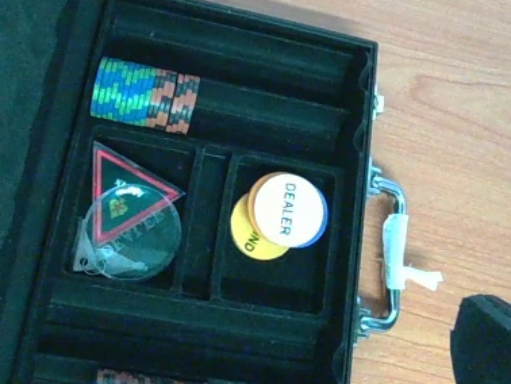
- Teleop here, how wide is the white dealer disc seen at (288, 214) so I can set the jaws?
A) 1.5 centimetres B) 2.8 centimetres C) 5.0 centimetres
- C
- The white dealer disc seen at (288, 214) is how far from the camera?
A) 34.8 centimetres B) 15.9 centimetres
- A
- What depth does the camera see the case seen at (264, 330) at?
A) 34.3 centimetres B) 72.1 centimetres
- A
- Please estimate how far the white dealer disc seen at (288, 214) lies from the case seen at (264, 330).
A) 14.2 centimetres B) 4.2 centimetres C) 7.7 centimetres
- C
